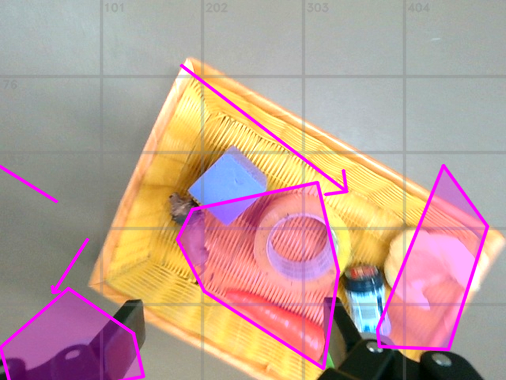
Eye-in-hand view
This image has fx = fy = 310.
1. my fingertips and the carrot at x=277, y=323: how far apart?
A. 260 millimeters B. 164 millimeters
A.
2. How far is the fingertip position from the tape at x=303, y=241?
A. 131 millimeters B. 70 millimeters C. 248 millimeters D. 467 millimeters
C.
